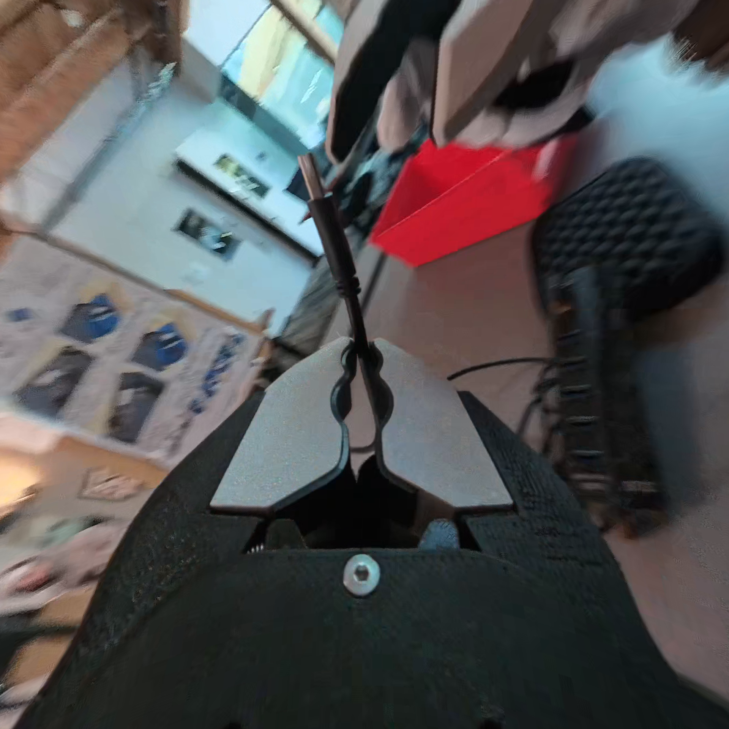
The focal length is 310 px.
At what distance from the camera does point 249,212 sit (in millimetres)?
4896

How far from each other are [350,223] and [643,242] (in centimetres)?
267.9

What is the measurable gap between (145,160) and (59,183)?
105.2 centimetres

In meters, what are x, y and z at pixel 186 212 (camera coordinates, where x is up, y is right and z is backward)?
(2.197, -2.575, -4.418)

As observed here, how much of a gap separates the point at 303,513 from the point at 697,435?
0.24 metres

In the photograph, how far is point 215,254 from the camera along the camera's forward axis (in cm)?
457.7

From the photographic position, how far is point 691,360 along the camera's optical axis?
0.20 m

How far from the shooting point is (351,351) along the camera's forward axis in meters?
0.12

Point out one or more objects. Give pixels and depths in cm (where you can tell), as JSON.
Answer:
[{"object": "thin black usb cable", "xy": [357, 315]}, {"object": "red bin", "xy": [473, 201], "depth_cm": 38.2}, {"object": "black plug", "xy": [321, 221], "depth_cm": 10.0}, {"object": "pale table", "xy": [453, 315], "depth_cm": 42.7}]

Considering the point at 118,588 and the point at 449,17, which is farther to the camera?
the point at 449,17

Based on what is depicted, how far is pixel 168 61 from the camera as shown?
14.328 ft

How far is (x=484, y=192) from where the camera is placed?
0.36 meters

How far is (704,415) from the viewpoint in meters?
0.18

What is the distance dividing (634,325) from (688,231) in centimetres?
7.2

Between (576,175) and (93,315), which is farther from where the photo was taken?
(93,315)

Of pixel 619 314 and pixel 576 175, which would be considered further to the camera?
pixel 576 175

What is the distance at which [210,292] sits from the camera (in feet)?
14.75

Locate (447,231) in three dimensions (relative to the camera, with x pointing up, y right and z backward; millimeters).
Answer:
(197, 124, -454)
